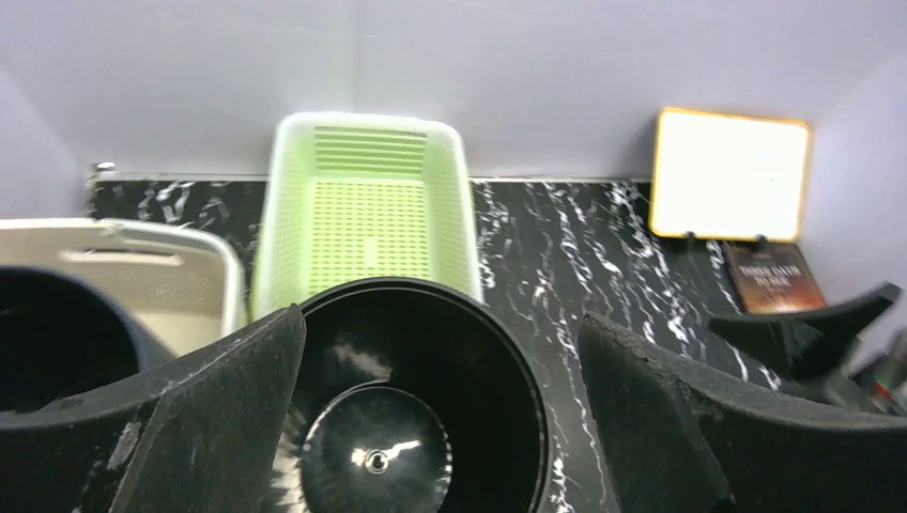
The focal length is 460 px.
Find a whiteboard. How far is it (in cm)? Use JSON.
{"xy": [728, 181], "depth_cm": 79.2}
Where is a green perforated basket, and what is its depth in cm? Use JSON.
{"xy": [367, 218], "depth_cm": 71.2}
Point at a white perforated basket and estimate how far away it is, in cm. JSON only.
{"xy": [165, 267], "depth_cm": 50.3}
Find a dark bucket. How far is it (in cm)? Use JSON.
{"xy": [417, 437], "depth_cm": 58.1}
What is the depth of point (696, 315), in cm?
74.7
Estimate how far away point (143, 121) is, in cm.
63.4
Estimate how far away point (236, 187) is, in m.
0.712
